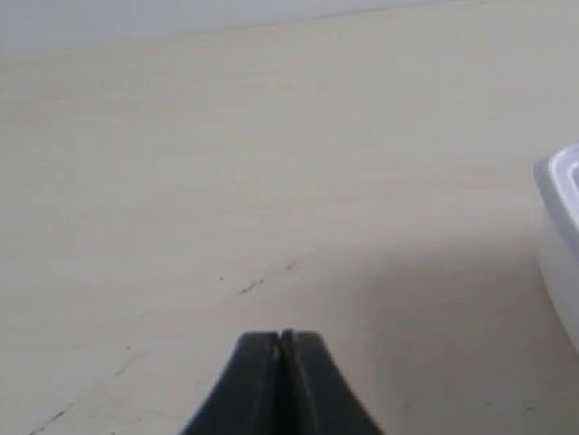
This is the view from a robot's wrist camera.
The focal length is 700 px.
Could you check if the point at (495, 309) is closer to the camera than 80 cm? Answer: Yes
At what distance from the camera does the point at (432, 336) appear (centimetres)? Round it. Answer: It's roughly 34 cm from the lens.
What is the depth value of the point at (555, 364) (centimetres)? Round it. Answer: It's roughly 32 cm from the lens.
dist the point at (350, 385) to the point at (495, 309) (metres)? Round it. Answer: They're about 0.08 m apart.
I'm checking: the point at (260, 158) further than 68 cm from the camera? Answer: No
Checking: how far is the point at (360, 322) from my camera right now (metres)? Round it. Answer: It's roughly 0.35 m from the lens.
